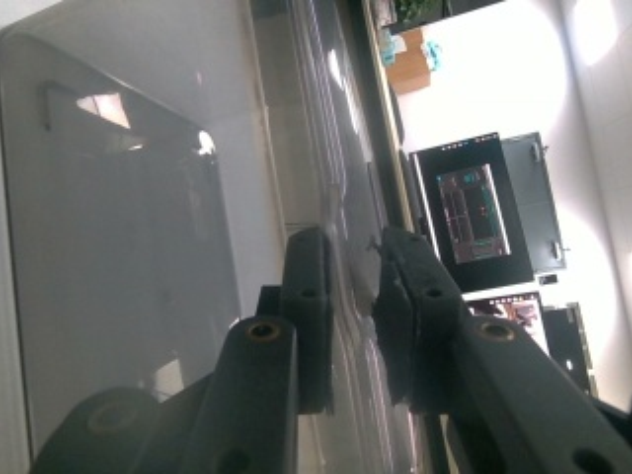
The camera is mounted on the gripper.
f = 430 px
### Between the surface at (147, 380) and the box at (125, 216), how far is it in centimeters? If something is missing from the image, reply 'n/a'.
The distance is about 7.7cm.

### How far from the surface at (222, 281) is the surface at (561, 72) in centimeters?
About 446.0cm, straight-line.

